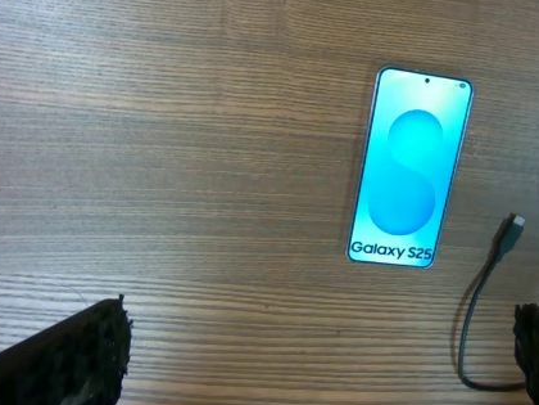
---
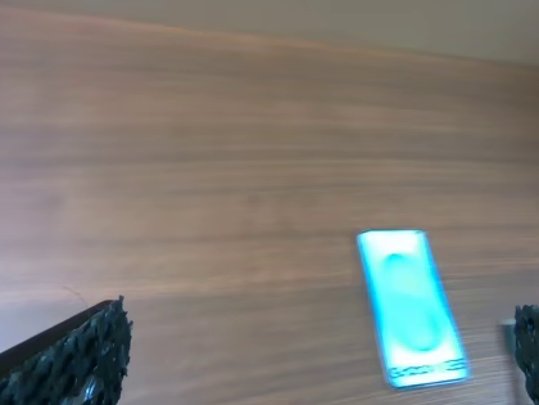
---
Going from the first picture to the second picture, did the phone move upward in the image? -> no
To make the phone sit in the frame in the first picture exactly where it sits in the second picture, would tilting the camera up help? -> yes
